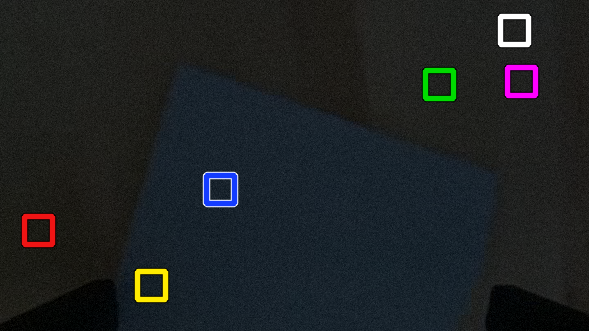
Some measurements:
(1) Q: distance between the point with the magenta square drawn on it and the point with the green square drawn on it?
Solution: Best guess: 2.1 centimeters.
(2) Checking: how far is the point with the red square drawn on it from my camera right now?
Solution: The point with the red square drawn on it sits about 10.6 centimeters away.
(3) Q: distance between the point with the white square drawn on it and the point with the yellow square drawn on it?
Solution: Just about 10.0 centimeters.
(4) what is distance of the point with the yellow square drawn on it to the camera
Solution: I'd say 11.2 centimeters.
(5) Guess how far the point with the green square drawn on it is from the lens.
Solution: 12.4 centimeters or so.
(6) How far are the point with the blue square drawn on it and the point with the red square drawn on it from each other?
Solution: Somewhere around 3.9 centimeters.
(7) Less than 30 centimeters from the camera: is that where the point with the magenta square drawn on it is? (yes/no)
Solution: Yes.
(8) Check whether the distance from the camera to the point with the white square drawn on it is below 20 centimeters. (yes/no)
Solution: Yes.
